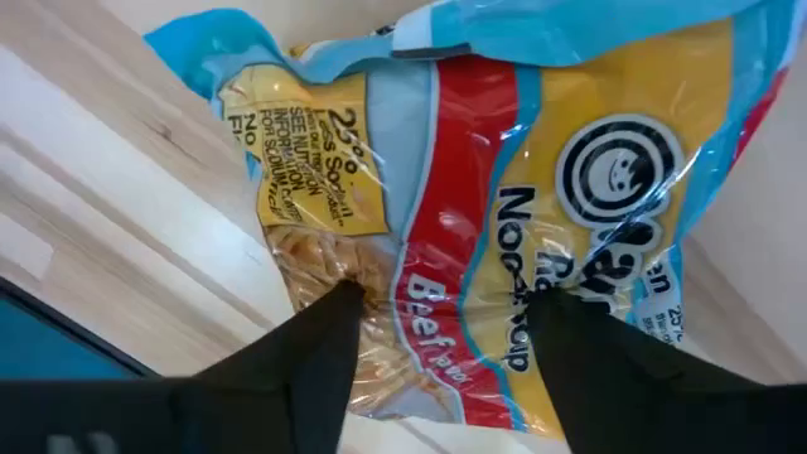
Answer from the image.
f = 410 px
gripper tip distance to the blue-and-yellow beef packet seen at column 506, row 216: 3.5 centimeters.
